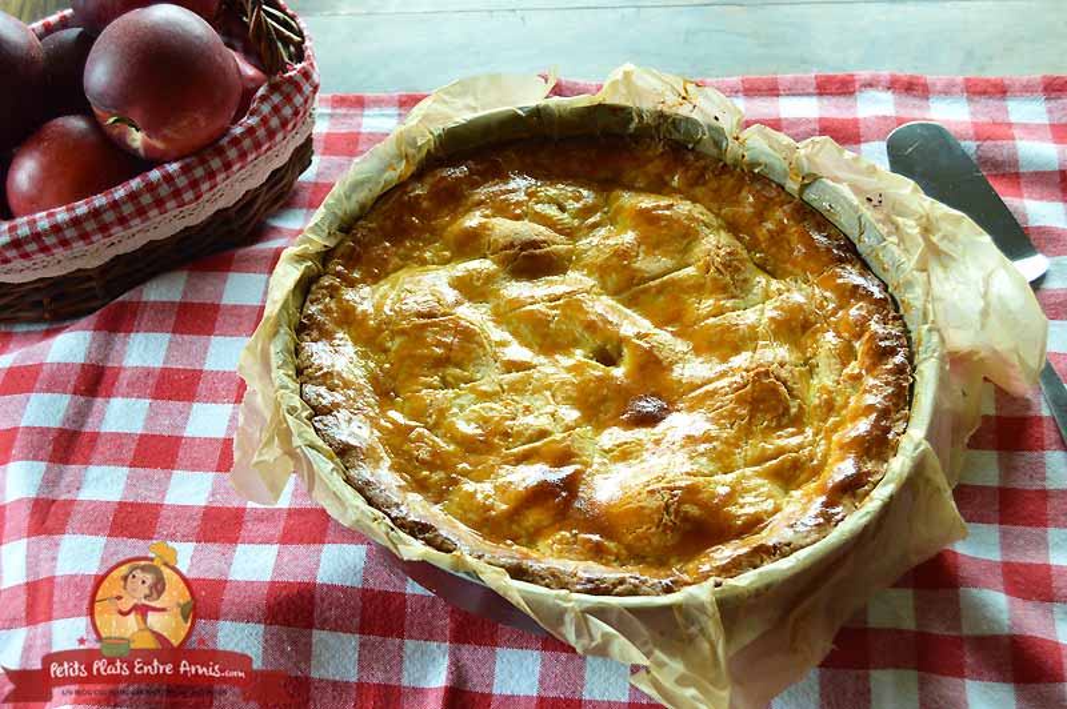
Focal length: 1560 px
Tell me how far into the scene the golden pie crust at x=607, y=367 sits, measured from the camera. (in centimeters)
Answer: approximately 60 centimeters
